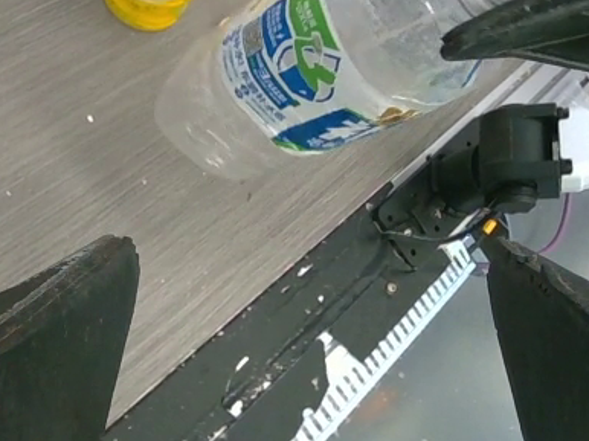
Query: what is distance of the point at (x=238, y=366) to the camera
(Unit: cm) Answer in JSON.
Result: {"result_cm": 48.2}
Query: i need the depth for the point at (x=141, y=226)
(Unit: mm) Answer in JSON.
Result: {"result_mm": 464}
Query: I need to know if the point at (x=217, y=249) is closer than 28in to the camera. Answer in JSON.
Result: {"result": true}
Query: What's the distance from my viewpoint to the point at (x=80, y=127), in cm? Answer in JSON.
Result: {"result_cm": 45.5}
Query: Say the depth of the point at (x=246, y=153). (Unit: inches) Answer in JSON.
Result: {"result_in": 10.6}
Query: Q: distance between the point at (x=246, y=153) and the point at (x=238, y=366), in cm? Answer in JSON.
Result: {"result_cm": 25.7}
